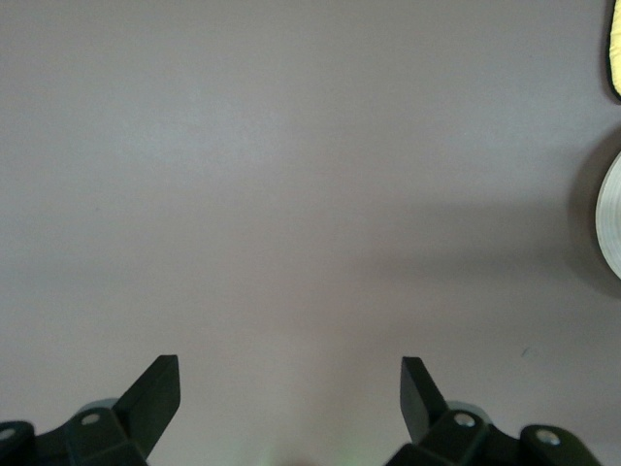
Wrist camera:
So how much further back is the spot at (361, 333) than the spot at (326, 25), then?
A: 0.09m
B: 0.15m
A
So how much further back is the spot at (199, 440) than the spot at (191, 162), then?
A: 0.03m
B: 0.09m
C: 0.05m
B
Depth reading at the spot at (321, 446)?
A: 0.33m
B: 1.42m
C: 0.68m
C
